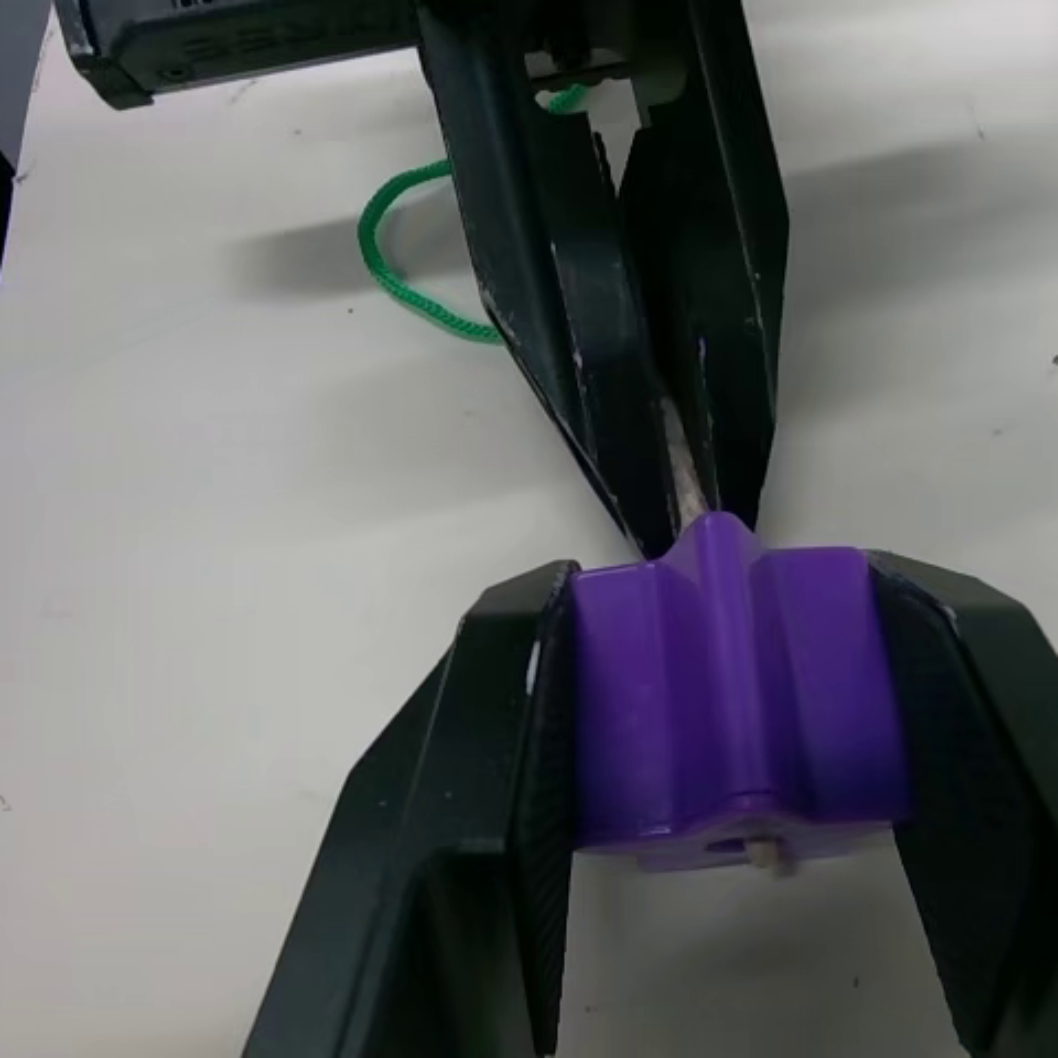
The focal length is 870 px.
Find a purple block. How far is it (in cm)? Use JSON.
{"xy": [737, 710], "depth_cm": 7.4}
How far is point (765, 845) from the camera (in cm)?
8.7
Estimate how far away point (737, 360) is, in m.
0.10
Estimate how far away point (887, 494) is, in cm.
11.8
